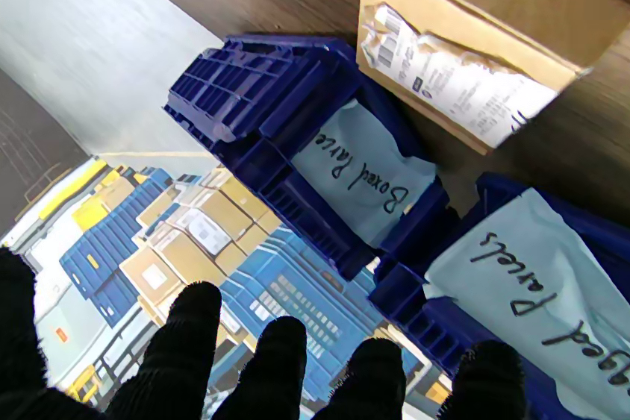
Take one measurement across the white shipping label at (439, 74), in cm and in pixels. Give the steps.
Actual size: about 9.4 cm
Edges: (368, 37), (527, 121)
Apparent size = sqrt((527 - 368)^2 + (121 - 37)^2) = 180 px
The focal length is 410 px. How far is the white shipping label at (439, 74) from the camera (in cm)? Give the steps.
Depth = focal length * actual size / apparent size = 410 * 9.4 / 180 = 21.4 cm
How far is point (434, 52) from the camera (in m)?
0.198
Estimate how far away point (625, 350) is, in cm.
21.8
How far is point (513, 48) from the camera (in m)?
0.167
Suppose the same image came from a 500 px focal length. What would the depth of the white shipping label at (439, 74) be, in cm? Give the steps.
Depth = focal length * actual size / apparent size = 500 * 9.4 / 180 = 26.1 cm
